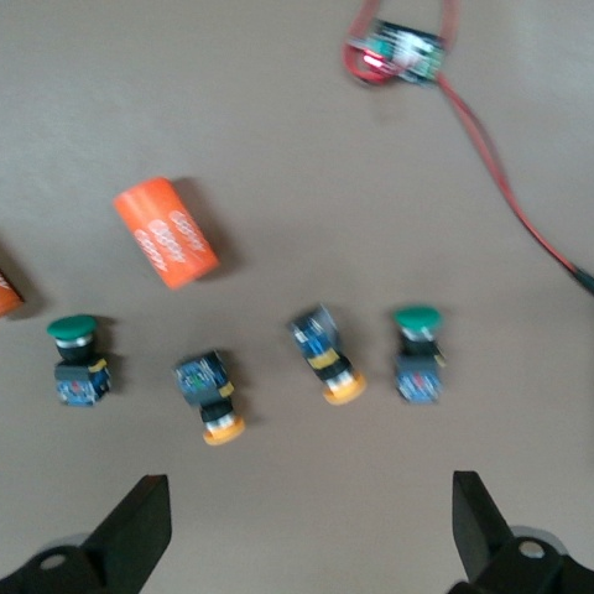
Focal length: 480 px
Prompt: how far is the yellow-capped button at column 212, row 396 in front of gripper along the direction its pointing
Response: Roughly 25.6 centimetres ahead of the tips.

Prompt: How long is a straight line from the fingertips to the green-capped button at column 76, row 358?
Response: Something like 34.8 centimetres.

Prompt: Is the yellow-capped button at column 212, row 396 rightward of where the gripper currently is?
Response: no

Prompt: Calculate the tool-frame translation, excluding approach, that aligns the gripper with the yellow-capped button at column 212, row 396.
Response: Go 10.7 centimetres to the left and 4.4 centimetres down.

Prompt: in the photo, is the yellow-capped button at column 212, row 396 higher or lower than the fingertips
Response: In the photo, the yellow-capped button at column 212, row 396 appears higher than the fingertips.

